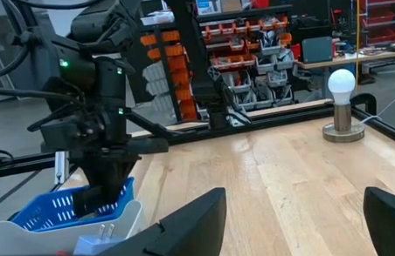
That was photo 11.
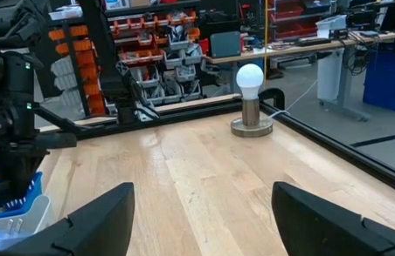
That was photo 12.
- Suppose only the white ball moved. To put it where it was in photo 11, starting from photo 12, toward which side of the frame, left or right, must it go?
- right
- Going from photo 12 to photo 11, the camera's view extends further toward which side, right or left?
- left
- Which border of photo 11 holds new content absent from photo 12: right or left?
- left
